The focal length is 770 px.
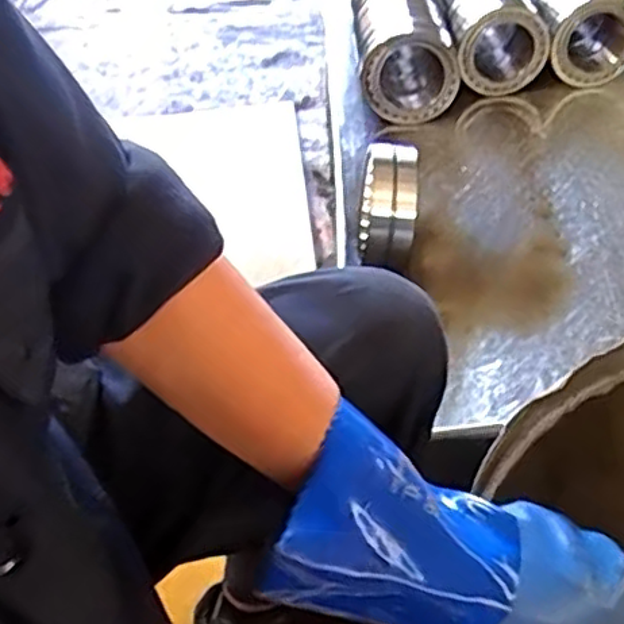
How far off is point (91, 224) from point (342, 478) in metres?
0.167

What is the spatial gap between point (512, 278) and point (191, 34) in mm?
1149

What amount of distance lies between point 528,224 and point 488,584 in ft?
2.604

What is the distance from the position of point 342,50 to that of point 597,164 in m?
0.788

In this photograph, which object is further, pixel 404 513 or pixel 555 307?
pixel 555 307

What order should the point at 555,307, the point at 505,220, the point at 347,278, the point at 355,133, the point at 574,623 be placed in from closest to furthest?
the point at 574,623 → the point at 347,278 → the point at 555,307 → the point at 505,220 → the point at 355,133

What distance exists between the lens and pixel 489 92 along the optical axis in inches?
51.09

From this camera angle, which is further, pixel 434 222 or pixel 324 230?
pixel 324 230

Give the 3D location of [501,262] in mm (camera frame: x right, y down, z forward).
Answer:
(262, -68, 1046)

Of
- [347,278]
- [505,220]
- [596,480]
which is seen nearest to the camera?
[347,278]

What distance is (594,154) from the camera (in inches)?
46.25

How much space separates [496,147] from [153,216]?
0.975m

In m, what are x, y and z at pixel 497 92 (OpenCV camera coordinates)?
(0.319, -0.377, 1.296)

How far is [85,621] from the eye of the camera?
0.329 metres

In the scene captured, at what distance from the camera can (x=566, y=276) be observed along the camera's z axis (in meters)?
1.006

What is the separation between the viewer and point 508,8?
1216 millimetres

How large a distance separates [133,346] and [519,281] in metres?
0.726

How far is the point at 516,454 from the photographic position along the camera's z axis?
0.585m

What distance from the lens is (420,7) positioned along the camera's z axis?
1.251 m

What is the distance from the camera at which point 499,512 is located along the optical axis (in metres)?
0.402

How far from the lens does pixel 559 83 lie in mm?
1311

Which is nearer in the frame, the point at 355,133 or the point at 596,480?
the point at 596,480

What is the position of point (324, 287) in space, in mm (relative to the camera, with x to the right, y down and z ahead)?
(9, -17, 507)
